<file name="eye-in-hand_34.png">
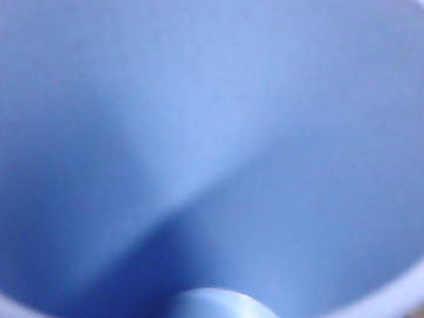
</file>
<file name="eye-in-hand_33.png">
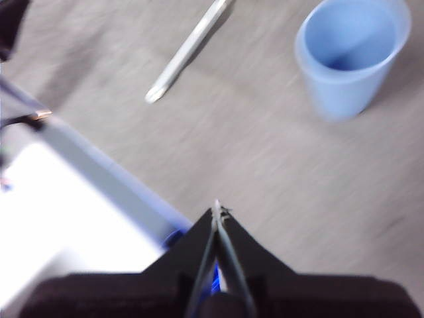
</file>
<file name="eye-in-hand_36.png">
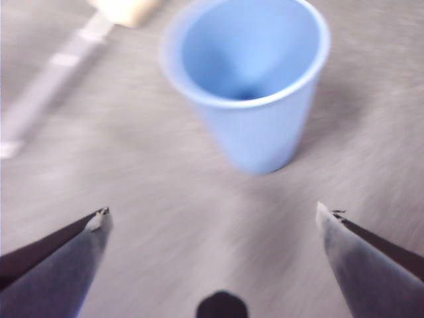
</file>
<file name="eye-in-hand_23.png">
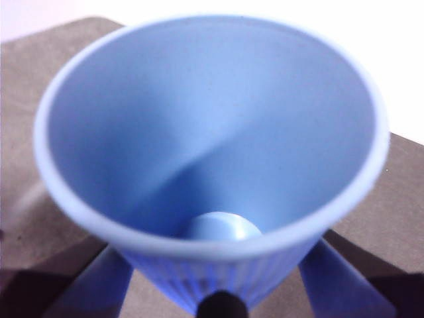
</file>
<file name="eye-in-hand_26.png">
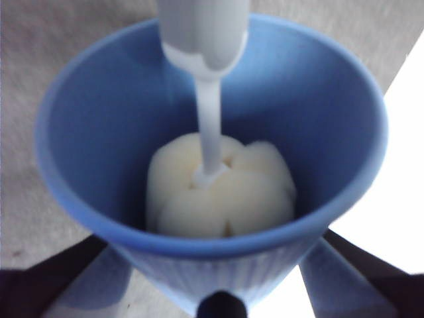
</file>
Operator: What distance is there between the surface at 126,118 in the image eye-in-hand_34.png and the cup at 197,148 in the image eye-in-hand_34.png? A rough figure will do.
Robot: ~2 centimetres
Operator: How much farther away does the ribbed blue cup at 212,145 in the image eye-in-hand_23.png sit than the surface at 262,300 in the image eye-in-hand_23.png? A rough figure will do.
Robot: Approximately 5 centimetres.
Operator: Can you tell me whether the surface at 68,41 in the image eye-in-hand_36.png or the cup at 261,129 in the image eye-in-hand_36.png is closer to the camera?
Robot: The nearer one is the cup at 261,129 in the image eye-in-hand_36.png.
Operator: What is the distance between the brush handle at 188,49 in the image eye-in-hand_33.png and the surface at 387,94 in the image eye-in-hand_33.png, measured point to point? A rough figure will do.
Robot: Roughly 27 centimetres in a straight line.
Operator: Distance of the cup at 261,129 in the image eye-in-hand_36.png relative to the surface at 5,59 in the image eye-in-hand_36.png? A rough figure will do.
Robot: I get 36 centimetres.
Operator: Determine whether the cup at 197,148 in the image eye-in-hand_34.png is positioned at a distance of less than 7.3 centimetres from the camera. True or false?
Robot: False.
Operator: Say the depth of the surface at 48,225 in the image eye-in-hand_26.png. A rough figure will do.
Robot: Approximately 21 centimetres.
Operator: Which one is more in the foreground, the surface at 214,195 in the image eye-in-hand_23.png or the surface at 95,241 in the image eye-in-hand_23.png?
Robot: The surface at 95,241 in the image eye-in-hand_23.png.
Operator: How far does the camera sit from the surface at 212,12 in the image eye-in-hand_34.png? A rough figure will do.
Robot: Somewhere near 10 centimetres.
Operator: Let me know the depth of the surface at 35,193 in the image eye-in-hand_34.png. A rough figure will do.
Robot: I'd say 10 centimetres.
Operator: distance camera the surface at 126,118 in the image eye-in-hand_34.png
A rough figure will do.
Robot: 11 centimetres.
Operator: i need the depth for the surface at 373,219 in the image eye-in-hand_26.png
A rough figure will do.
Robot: 67 centimetres, roughly.
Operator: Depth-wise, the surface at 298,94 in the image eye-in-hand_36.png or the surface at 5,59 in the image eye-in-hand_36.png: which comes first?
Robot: The surface at 298,94 in the image eye-in-hand_36.png is closer to the camera.
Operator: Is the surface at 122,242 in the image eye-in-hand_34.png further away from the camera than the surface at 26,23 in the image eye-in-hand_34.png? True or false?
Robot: True.
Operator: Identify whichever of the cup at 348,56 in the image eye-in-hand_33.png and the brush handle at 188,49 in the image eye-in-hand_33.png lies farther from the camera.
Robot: The brush handle is further away.
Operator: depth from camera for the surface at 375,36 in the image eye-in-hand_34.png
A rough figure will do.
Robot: Somewhere near 9 centimetres.
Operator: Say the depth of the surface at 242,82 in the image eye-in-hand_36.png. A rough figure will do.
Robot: 23 centimetres.
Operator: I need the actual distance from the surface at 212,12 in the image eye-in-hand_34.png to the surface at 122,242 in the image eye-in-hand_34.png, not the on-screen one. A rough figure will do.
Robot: I'd say 6 centimetres.
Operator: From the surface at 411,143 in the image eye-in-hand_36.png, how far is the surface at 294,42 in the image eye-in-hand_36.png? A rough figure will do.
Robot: Roughly 13 centimetres.
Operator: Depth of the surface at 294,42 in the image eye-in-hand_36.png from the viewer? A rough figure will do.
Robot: That's 18 centimetres.
